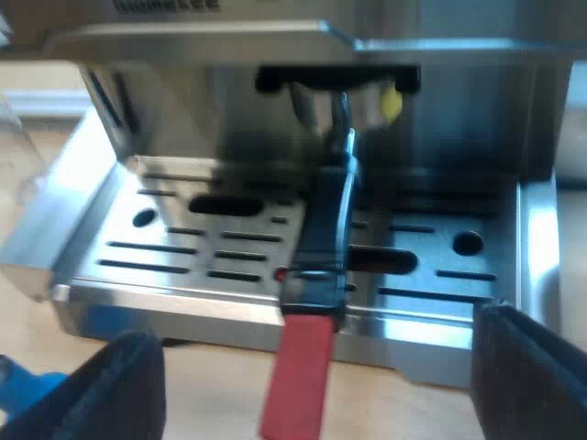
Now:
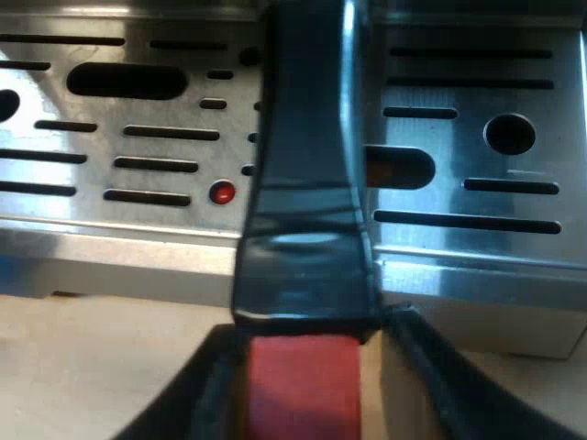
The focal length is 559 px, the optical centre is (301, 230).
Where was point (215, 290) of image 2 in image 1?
[274, 337]
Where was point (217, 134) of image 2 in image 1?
[280, 238]
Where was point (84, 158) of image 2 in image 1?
[196, 250]
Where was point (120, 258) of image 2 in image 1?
[215, 312]
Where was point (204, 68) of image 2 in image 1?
[274, 197]
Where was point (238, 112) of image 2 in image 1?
[294, 224]
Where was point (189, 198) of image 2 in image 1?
[260, 276]
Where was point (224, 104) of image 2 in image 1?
[285, 219]
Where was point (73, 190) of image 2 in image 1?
[187, 270]
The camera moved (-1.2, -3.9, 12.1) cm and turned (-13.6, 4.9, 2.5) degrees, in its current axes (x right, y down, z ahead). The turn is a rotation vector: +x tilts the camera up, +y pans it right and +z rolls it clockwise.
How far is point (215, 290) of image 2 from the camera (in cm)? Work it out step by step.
In image 1: (274, 337)
Lens distortion: small
Without the rotation = (274, 337) rotated by (13.6, -4.9, -2.5) degrees = (228, 205)
Parallax in y = 205 - 290 = -85 px
Pixels from centre = 205 - 230 = -25 px
Depth = (focal length · move down - pixels from centre · move ahead) / parallax = (559 · (-3.9) - (-25) · 12.1) / (-85) = (-2180.1 - (-302.5)) / (-85) = -1877.6 / (-85) = 22.1 cm
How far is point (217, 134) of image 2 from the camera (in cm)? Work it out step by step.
In image 1: (280, 238)
Lens distortion: small
Without the rotation = (280, 238) rotated by (13.6, -4.9, -2.5) degrees = (228, 105)
Parallax in y = 105 - 134 = -29 px
Pixels from centre = 105 - 230 = -125 px
Depth = (focal length · move down - pixels from centre · move ahead) / parallax = (559 · (-3.9) - (-125) · 12.1) / (-29) = (-2180.1 - (-1512.5)) / (-29) = -667.6 / (-29) = 23.0 cm
